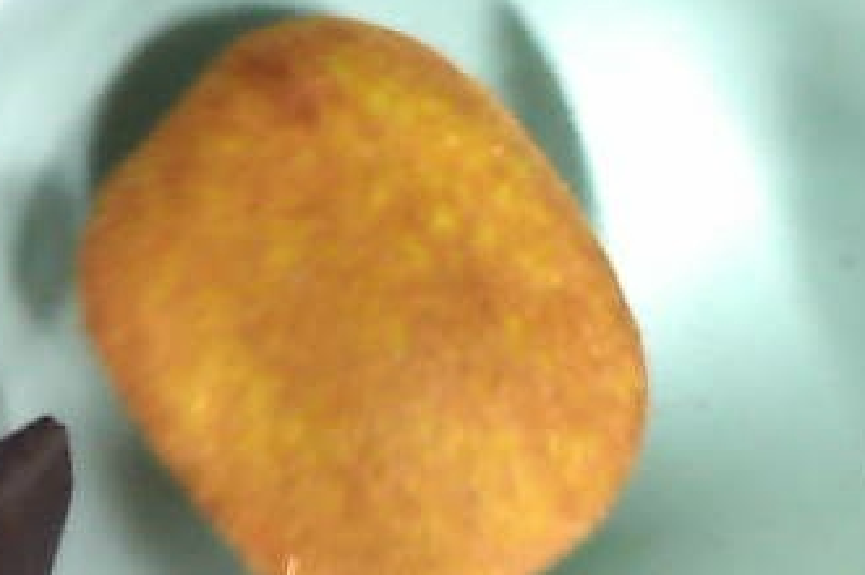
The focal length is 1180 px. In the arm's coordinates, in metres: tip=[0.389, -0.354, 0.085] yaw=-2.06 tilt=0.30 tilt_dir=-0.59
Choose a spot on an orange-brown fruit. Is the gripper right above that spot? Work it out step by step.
Orange-brown fruit: at (361, 314)
Spot straight below the gripper: (490, 430)
Gap right in the picture ≈ -0.014 m
Gap up in the picture ≈ 0.013 m
Picture right, in the arm's axes = (cos(yaw), sin(yaw)) = (cos(-2.06), sin(-2.06)) = (-0.470, -0.883)
Picture up, in the arm's axes = (-sin(yaw), cos(yaw)) = (0.883, -0.470)
Move = gap right × picture right + gap up × picture up = -0.014 × (-0.470, -0.883) + 0.013 × (0.883, -0.470) = (0.018, 0.006) m
New position = tip + move = (0.389, -0.354) + (0.018, 0.006) = (0.407, -0.348) m
Distance to move = √(0.018² + 0.006²) = 0.019 m
Lined up (within 0.02 m)? 0.019 < 0.02, so yes
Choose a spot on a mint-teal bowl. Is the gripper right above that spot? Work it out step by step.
Mint-teal bowl: at (855, 181)
Spot straight below the gripper: (490, 430)
Gap right in the picture ≈ 0.049 m
Gap up in the picture ≈ 0.024 m
Picture right, in the arm's axes = (cos(yaw), sin(yaw)) = (cos(-2.06), sin(-2.06)) = (-0.470, -0.883)
Picture up, in the arm's axes = (-sin(yaw), cos(yaw)) = (0.883, -0.470)
Move = gap right × picture right + gap up × picture up = 0.049 × (-0.470, -0.883) + 0.024 × (0.883, -0.470) = (-0.002, -0.055) m
New position = tip + move = (0.389, -0.354) + (-0.002, -0.055) = (0.387, -0.409) m
Distance to move = √((-0.002)² + (-0.055)²) = 0.055 m
Lined up (within 0.02 m)? 0.055 ≥ 0.02, so no
